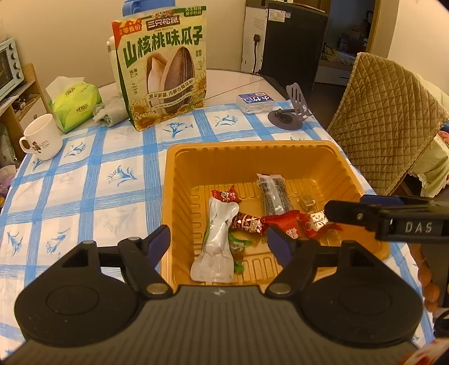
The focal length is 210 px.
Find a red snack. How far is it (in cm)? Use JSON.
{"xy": [226, 196], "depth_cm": 30.0}
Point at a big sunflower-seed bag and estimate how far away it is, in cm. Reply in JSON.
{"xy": [161, 47], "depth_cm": 33.5}
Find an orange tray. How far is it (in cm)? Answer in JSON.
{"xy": [312, 168], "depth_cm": 34.0}
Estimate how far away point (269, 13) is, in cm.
61.9
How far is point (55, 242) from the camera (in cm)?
24.5
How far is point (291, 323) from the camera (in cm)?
4.4
